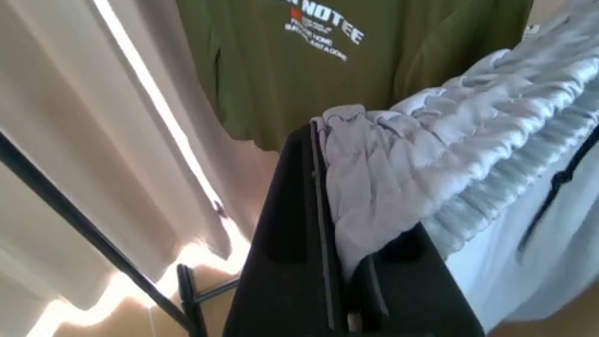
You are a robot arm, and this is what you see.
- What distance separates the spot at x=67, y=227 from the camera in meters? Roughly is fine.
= 0.89
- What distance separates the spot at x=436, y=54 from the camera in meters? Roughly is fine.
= 0.38
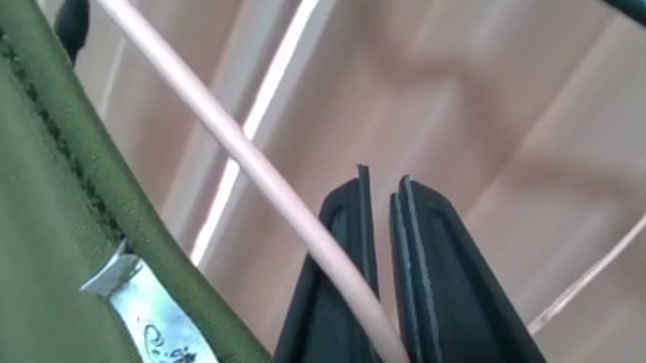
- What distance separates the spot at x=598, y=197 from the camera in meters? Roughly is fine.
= 0.57
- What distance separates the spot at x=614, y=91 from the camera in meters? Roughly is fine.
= 0.52
